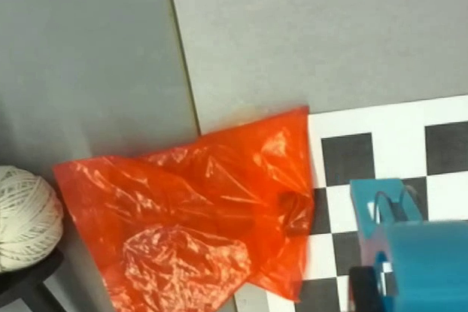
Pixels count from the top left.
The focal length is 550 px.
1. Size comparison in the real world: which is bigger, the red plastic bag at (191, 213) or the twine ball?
the red plastic bag
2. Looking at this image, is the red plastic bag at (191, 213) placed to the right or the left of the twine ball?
right
